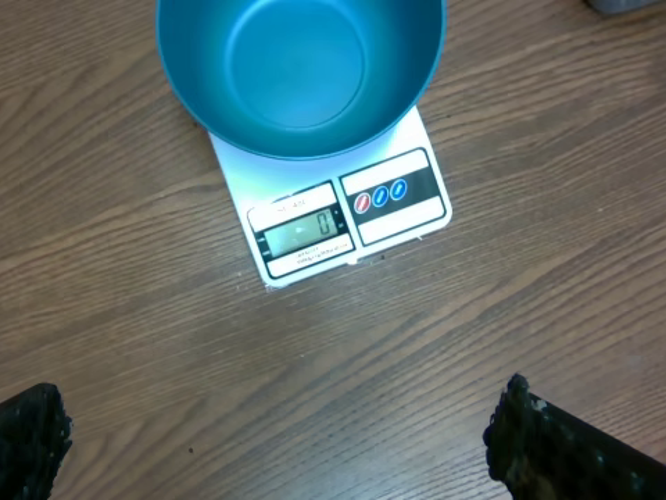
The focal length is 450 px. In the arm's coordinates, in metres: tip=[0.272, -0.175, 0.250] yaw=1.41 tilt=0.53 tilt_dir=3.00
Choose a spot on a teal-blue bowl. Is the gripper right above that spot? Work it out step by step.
Teal-blue bowl: at (300, 63)
Where the gripper would land: (288, 317)
Offset right in the image ≈ 0.006 m
Offset up in the image ≈ 0.187 m
Image right, in the arm's axes = (cos(yaw), sin(yaw)) = (cos(1.41), sin(1.41)) = (0.160, 0.987)
Image up, in the arm's axes = (-sin(yaw), cos(yaw)) = (-0.987, 0.160)
Move = offset right × image right + offset up × image up = 0.006 × (0.160, 0.987) + 0.187 × (-0.987, 0.160) = (-0.184, 0.036) m
Goal = tip + move = (0.272, -0.175) + (-0.184, 0.036) = (0.088, -0.139) m
Length of the move = √((-0.184)² + 0.036²) = 0.187 m
Lined up (within 0.02 m)? 0.187 ≥ 0.02, so no
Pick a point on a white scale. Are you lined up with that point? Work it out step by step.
White scale: at (348, 217)
Where the gripper would land: (288, 317)
Offset right in the image ≈ 0.043 m
Offset up in the image ≈ 0.076 m
Image right, in the arm's axes = (cos(yaw), sin(yaw)) = (cos(1.41), sin(1.41)) = (0.160, 0.987)
Image up, in the arm's axes = (-sin(yaw), cos(yaw)) = (-0.987, 0.160)
Move = offset right × image right + offset up × image up = 0.043 × (0.160, 0.987) + 0.076 × (-0.987, 0.160) = (-0.068, 0.055) m
Goal = tip + move = (0.272, -0.175) + (-0.068, 0.055) = (0.204, -0.120) m
Length of the move = √((-0.068)² + 0.055²) = 0.087 m
Lined up (within 0.02 m)? 0.087 ≥ 0.02, so no
